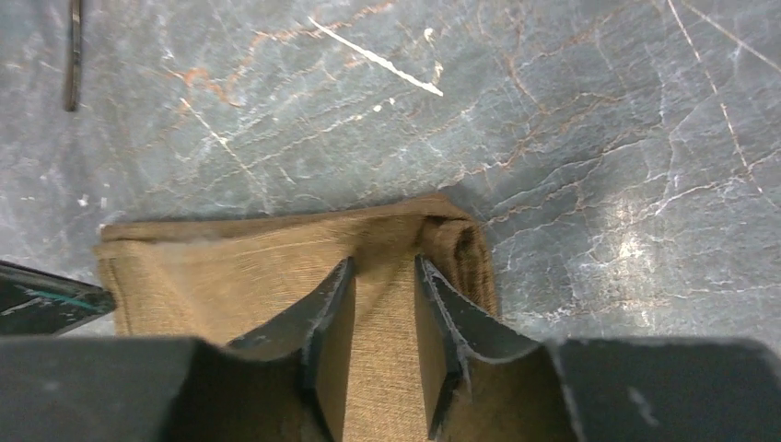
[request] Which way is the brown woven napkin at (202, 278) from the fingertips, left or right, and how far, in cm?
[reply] 10.0 left
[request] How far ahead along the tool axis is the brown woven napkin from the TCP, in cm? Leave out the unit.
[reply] 3.1
